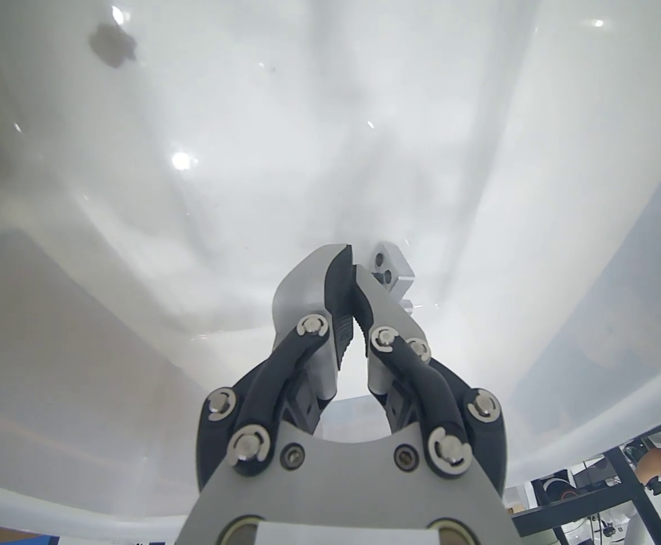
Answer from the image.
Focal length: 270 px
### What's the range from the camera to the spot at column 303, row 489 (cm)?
around 5.5 centimeters

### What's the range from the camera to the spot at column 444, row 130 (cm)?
around 10.3 centimeters

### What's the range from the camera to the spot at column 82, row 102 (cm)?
around 8.3 centimeters

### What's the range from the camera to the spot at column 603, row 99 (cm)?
around 9.6 centimeters

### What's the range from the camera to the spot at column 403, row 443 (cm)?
around 6.2 centimeters

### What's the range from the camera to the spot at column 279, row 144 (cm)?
around 10.0 centimeters

